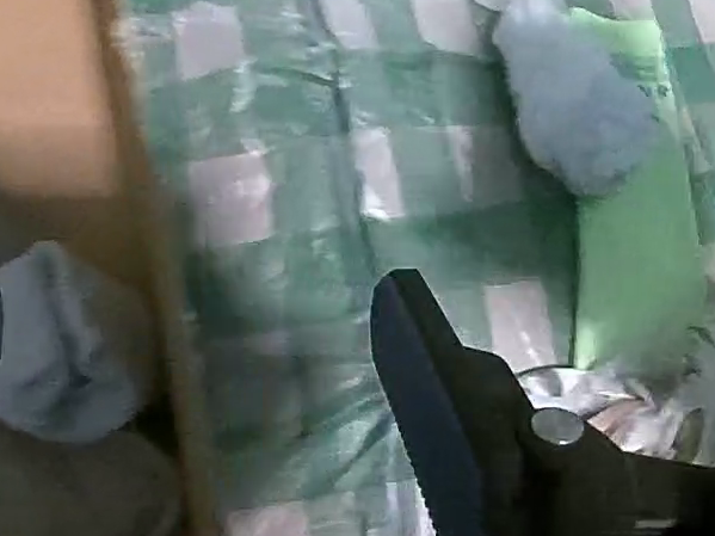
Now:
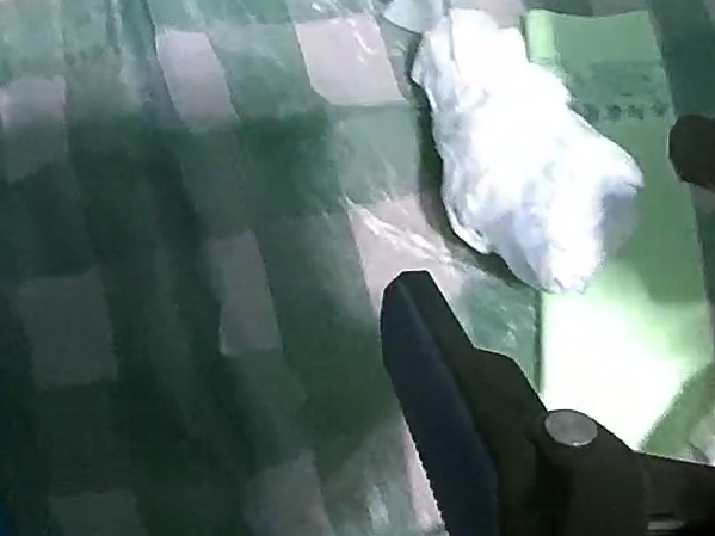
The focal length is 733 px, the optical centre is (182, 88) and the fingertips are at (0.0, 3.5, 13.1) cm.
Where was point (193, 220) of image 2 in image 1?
[343, 118]
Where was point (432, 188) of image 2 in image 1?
[506, 120]
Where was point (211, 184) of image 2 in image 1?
[357, 92]
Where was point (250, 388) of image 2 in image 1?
[383, 246]
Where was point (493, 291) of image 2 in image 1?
[545, 204]
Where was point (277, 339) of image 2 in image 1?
[402, 211]
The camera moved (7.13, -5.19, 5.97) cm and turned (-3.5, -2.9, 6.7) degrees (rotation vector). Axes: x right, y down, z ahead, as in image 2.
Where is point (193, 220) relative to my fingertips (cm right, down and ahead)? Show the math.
Same point in image 1: (343, 118)
Lens distortion: small
Without the rotation = (343, 118) rotated by (3.5, 2.9, -6.7) degrees = (382, 52)
Disparity in x = 382 − 193 = 189 px
Pixels from centre = 382 − 182 = 200 px
Depth = (focal length × move right − pixels from centre × move ahead) ÷ disparity = (733 × 7.13 − 200 × 5.97) ÷ 189 = (5226.29 − 1194) ÷ 189 = 4032.29 ÷ 189 = 21.3 cm
Right of the camera = (x − centre x) × depth ÷ focal length = (193 − 182) × 21.3 ÷ 733 = 0.3 cm
Down from the camera = (y − centre y) × depth ÷ focal length = (220 − 88) × 21.3 ÷ 733 = 3.8 cm
Offset = (right, down, depth) − fingertips = (0.3, 3.8, 21.3) − (0.0, 3.5, 13.1) = (0.3, 0.3, 8.2) cm
Between the fingers? no
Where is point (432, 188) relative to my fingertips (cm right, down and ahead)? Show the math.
Same point in image 1: (506, 120)
Lens distortion: large, but it has little effect on this depth
Without the rotation = (506, 120) rotated by (3.5, 2.9, -6.7) degrees = (551, 34)
Disparity in y = 34 − 188 = -154 px
Pixels from centre = 34 − 88 = -54 px
Depth = (focal length × move down − pixels from centre × move ahead) ÷ disparity = (733 × (-5.19) − (-54) × 5.97) ÷ (-154) = (-3804.27 − (-322.38)) ÷ (-154) = -3481.89 ÷ (-154) = 22.6 cm
Right of the camera ≈ 8.1 cm
Down from the camera ≈ 3.2 cm
Offset = (right, down, depth) − fingertips = (8.1, 3.2, 22.6) − (0.0, 3.5, 13.1) = (8.1, -0.3, 9.5) cm
Between the fingers? no
